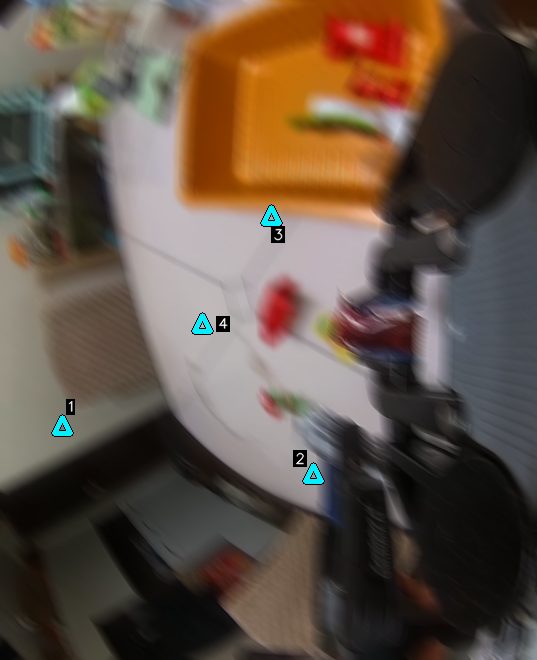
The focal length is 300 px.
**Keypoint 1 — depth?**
110.1 centimeters

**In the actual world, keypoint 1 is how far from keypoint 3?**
139.2 centimeters

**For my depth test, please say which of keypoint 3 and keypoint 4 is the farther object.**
Keypoint 4

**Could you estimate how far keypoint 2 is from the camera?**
42.8 centimeters

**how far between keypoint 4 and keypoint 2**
29.2 centimeters

